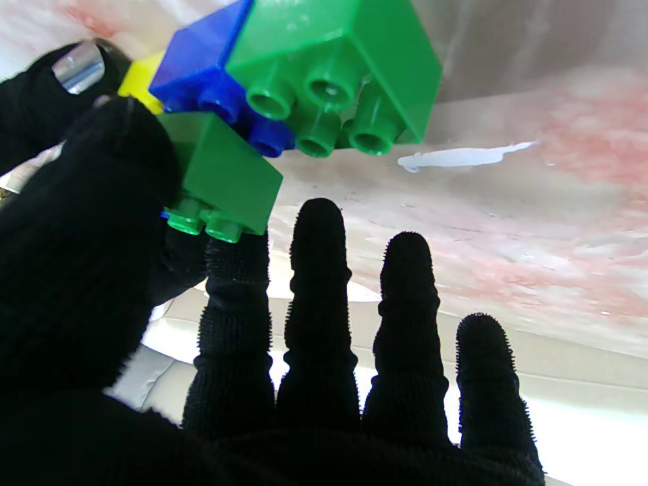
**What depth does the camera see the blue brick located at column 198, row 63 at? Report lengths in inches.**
The blue brick located at column 198, row 63 sits about 3.2 in away.

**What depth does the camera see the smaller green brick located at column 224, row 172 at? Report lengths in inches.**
The smaller green brick located at column 224, row 172 sits about 3.7 in away.

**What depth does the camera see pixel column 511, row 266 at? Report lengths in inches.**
Pixel column 511, row 266 sits about 8.7 in away.

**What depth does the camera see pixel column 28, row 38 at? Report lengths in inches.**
Pixel column 28, row 38 sits about 4.8 in away.

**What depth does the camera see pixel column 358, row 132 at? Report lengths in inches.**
Pixel column 358, row 132 sits about 3.1 in away.

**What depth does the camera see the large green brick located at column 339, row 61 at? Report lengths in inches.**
The large green brick located at column 339, row 61 sits about 2.6 in away.

